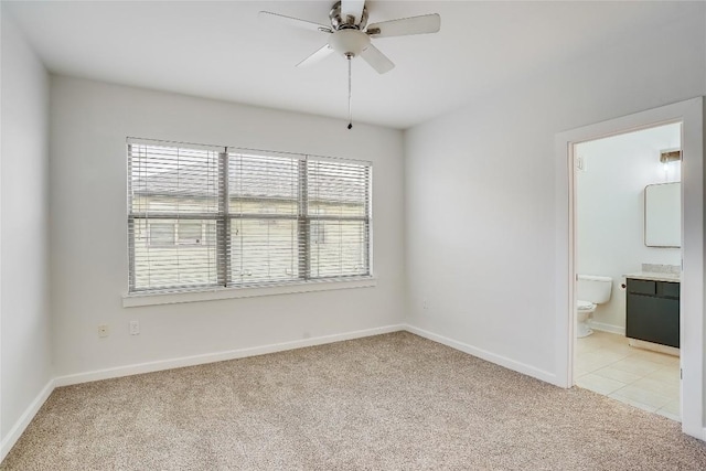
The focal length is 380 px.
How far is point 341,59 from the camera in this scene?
2.81 m

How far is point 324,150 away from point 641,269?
3.93 m

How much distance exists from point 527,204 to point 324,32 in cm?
217

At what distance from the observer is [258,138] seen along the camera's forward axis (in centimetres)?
388

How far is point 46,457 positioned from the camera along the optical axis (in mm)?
2109

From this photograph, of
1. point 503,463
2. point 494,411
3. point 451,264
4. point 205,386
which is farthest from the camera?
point 451,264

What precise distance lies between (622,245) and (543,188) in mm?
2288

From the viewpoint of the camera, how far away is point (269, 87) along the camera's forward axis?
3359 mm

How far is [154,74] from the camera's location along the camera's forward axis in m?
3.06

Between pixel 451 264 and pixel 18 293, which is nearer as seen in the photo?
pixel 18 293

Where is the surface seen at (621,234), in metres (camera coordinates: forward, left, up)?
(4.59, -3.25, 0.01)

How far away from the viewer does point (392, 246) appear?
471cm

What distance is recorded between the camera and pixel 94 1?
2.11 metres

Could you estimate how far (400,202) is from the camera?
4758mm

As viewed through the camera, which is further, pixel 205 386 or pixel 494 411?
pixel 205 386

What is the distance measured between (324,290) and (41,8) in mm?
3181

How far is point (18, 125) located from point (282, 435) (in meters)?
2.54

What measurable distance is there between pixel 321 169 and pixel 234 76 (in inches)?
56.4

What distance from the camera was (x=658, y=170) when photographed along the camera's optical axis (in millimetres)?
4383

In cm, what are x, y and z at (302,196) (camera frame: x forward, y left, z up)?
(417, 55, 42)

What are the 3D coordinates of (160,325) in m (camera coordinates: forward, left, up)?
(3.44, 1.75, -0.82)

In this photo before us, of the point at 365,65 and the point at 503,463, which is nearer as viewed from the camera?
the point at 503,463

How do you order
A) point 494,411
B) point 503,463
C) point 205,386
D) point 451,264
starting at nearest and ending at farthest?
1. point 503,463
2. point 494,411
3. point 205,386
4. point 451,264
